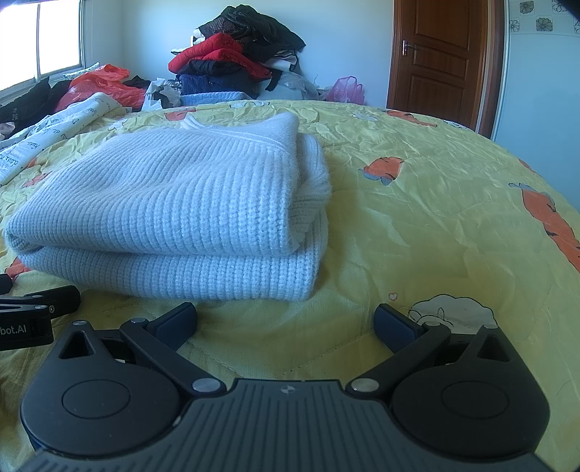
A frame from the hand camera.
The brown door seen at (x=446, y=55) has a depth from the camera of 1604 mm.
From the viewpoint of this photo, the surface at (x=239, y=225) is 119 mm away.
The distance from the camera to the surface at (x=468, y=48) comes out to 1494 mm.
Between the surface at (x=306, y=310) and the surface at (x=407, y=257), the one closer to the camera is the surface at (x=306, y=310).
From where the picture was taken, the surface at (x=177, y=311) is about 111 mm away.
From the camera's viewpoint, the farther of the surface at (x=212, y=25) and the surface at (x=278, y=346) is the surface at (x=212, y=25).
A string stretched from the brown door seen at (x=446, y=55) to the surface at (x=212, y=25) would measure 1927 mm.
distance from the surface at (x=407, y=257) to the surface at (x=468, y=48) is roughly 2638 mm
